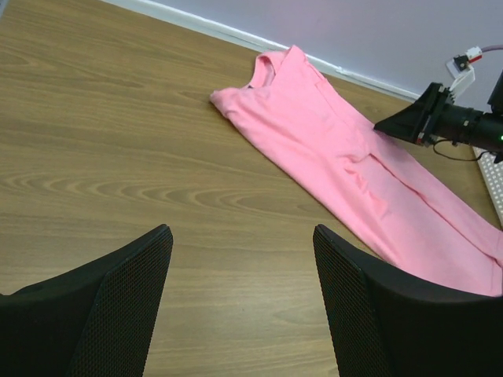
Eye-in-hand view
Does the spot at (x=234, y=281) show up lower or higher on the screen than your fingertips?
lower
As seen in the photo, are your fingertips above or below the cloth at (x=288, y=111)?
below
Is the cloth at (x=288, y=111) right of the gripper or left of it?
right
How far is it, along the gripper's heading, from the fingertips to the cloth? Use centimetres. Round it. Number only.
36
